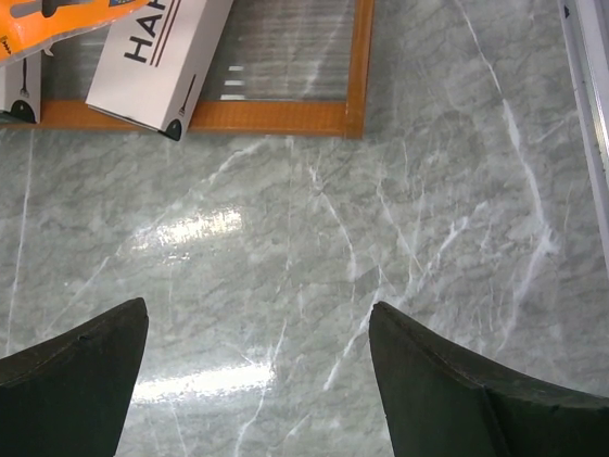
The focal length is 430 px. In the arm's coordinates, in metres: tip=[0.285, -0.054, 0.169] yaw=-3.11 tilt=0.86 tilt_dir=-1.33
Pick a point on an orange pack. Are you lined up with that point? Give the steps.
Orange pack: at (12, 27)
Spot straight below the gripper: (317, 275)
Offset right in the image ≈ -0.071 m
Offset up in the image ≈ 0.092 m
Image right, in the arm's axes = (cos(yaw), sin(yaw)) = (cos(-3.11), sin(-3.11)) = (-1.000, -0.032)
Image up, in the arm's axes = (-sin(yaw), cos(yaw)) = (0.032, -1.000)
Move = offset right * image right + offset up * image up = -0.071 * (-1.000, -0.032) + 0.092 * (0.032, -1.000) = (0.074, -0.090) m
New position = tip + move = (0.285, -0.054) + (0.074, -0.090) = (0.359, -0.144) m
Length of the move = sqrt(0.074^2 + (-0.090)^2) = 0.117 m
Lined up (within 0.02 m)? 0.117 >= 0.02, so no
